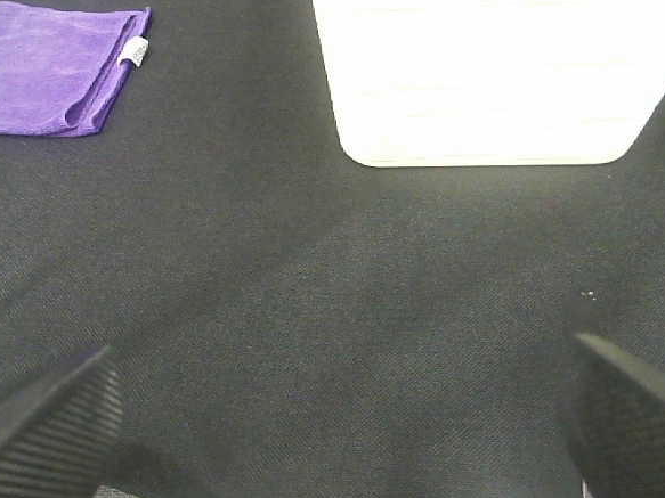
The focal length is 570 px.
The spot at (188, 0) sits 57 centimeters from the camera.
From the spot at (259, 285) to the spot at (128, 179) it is 15 centimeters.
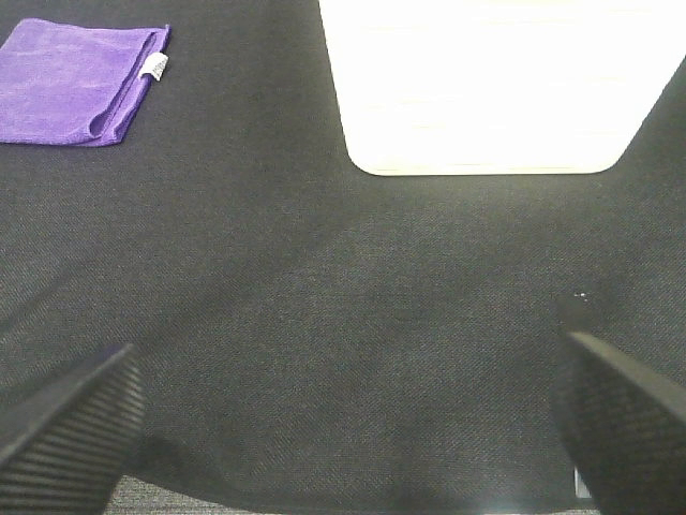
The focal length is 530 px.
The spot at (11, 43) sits 56 centimeters from the camera.
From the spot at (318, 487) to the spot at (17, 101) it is 45 centimeters.
